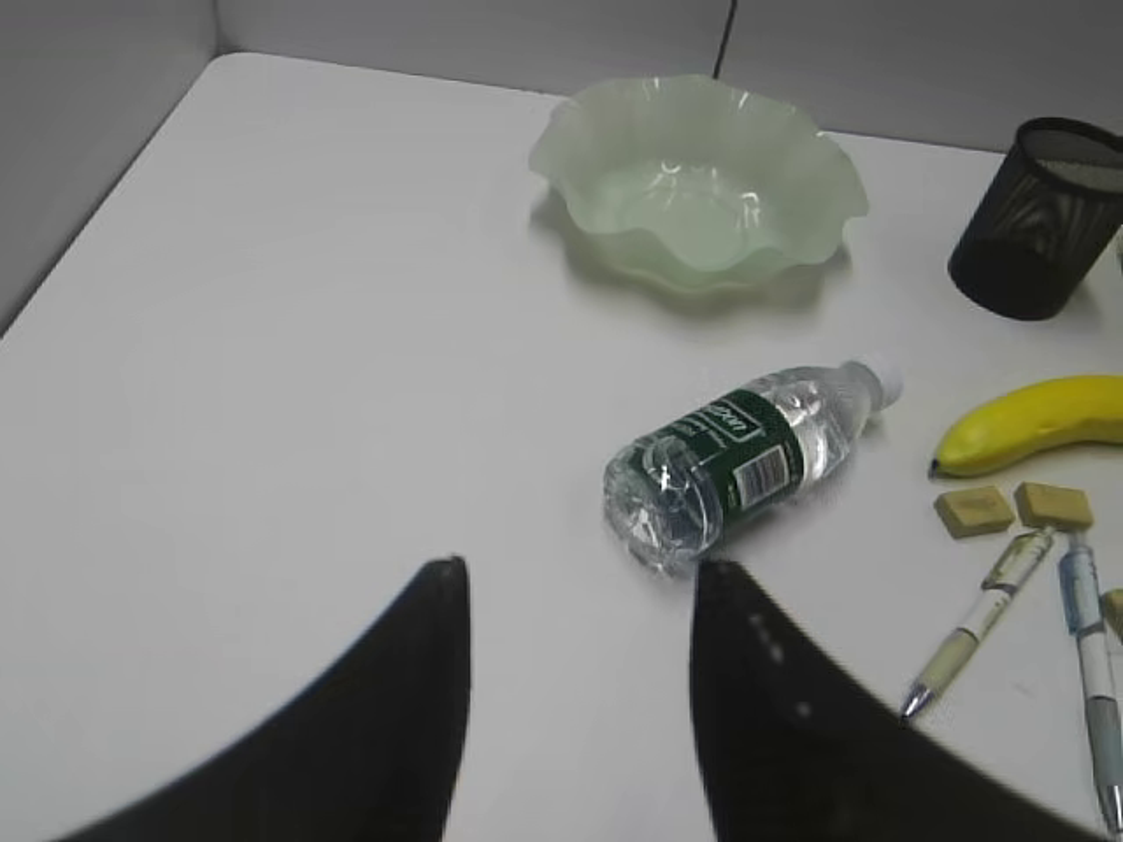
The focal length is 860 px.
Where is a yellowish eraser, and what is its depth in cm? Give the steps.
Position in the image: (969, 513)
Edges: (941, 516), (1007, 506)
Size in pixels = sqrt((1007 - 941)**2 + (516 - 506)**2) = 67 px
Real size ~ 3.3 cm
Distance = focal length * real size / size in pixels = 860 * 3.3 / 67 = 42.4 cm
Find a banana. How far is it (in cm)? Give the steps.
Position in the image: (1043, 416)
Edges: (1019, 390), (1033, 454)
Size in pixels = sqrt((1033 - 1019)**2 + (454 - 390)**2) = 66 px
Real size ~ 3.6 cm
Distance = focal length * real size / size in pixels = 860 * 3.6 / 66 = 46.9 cm
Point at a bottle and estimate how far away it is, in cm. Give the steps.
Position in the image: (758, 446)
Edges: (719, 400), (788, 497)
Size in pixels = sqrt((788 - 719)**2 + (497 - 400)**2) = 119 px
Real size ~ 5.6 cm
Distance = focal length * real size / size in pixels = 860 * 5.6 / 119 = 40.5 cm
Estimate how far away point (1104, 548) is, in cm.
44.6
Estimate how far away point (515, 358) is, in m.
0.492
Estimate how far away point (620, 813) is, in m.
0.332
